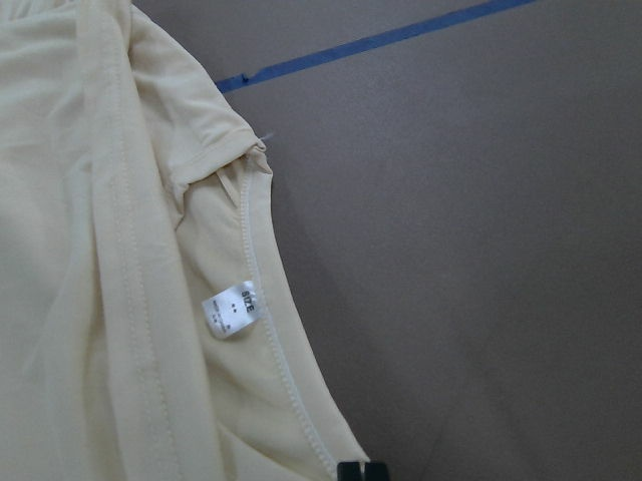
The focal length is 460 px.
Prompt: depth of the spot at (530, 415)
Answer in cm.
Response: 20.1

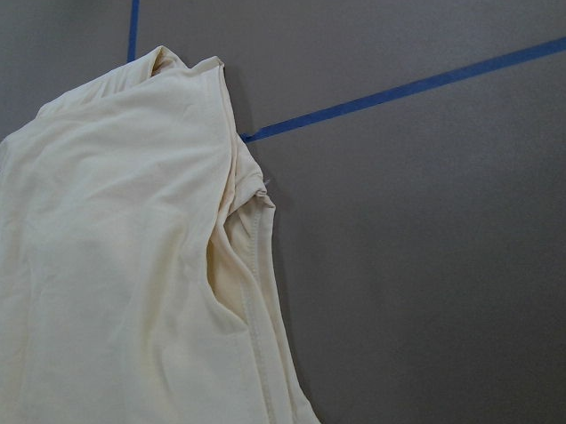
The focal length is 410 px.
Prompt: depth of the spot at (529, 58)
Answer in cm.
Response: 27.8

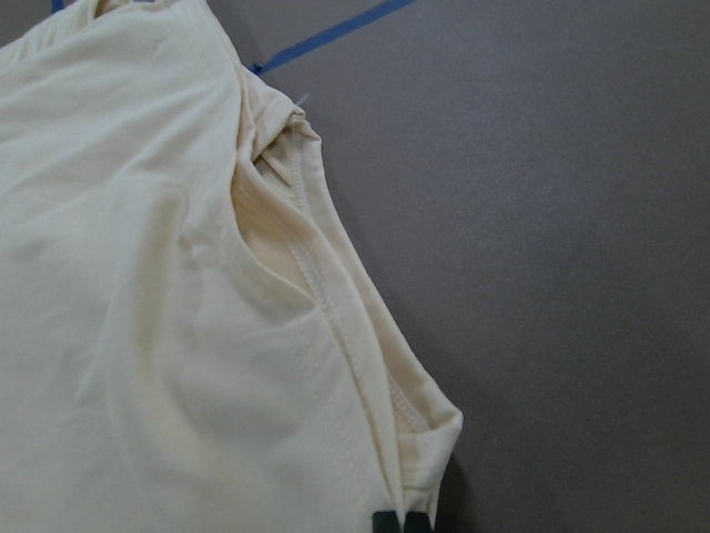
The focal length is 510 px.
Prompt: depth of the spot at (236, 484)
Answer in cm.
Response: 19.3

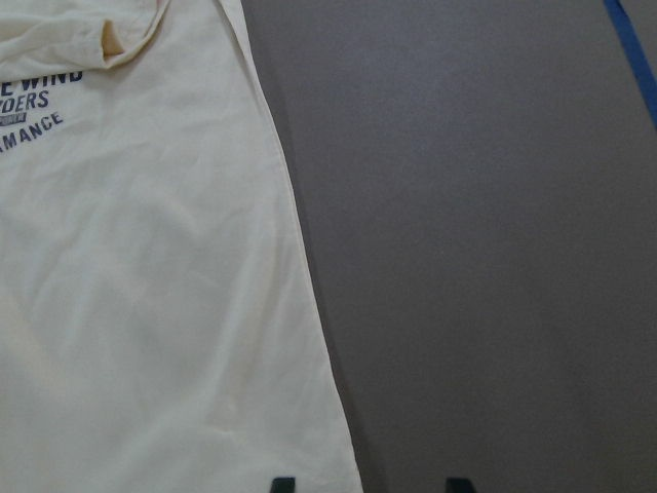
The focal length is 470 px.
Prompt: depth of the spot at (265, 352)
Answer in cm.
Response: 22.9

